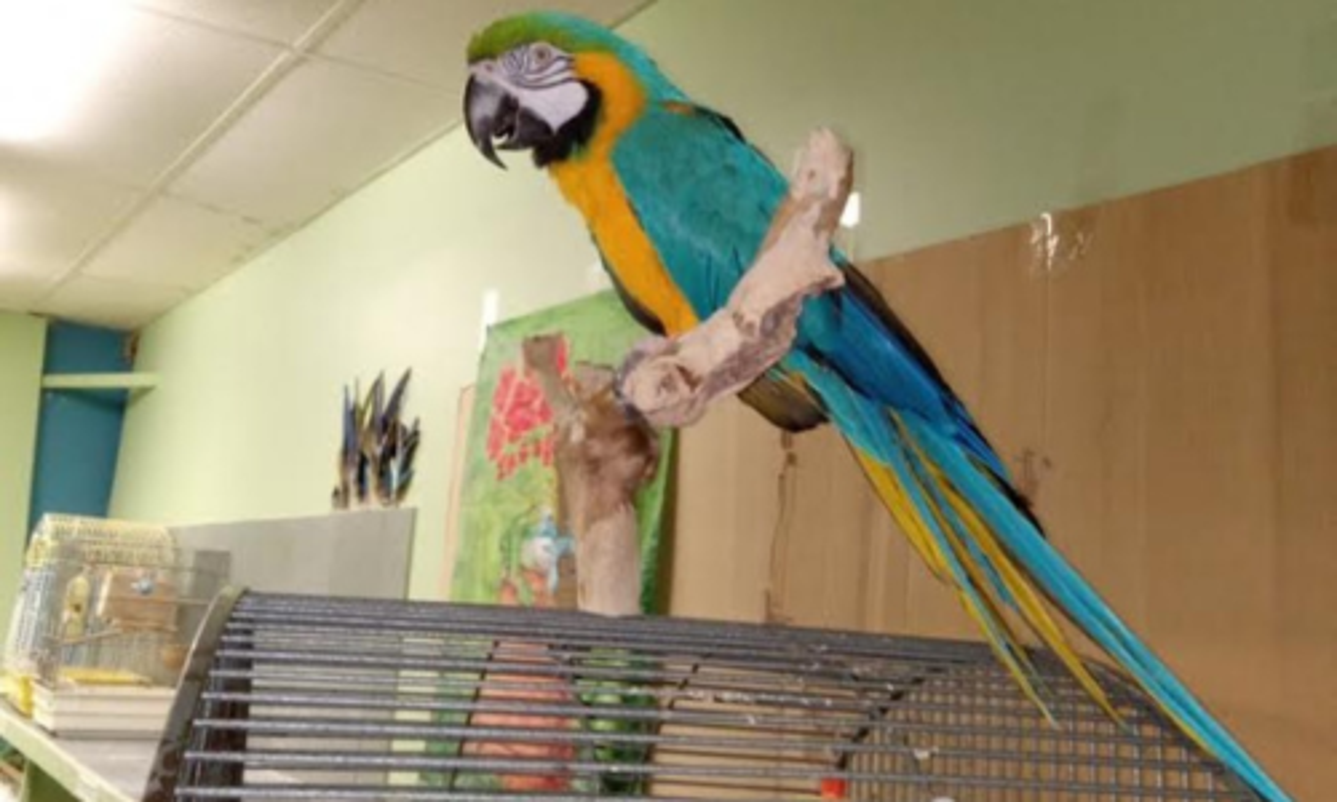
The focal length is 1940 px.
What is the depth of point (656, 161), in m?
1.73
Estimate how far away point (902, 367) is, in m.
1.58
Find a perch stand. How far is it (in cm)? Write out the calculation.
Pixel: (680, 378)
Opposite edges: (578, 602), (846, 148)
Apparent span = sqrt((846 - 578)^2 + (602 - 148)^2) = 527 px
Physical span: about 40.0 cm
Distance from the camera = focal length * physical span / apparent span = 1940 * 40.0 / 527 = 147.2 cm
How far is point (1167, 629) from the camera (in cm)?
159.9
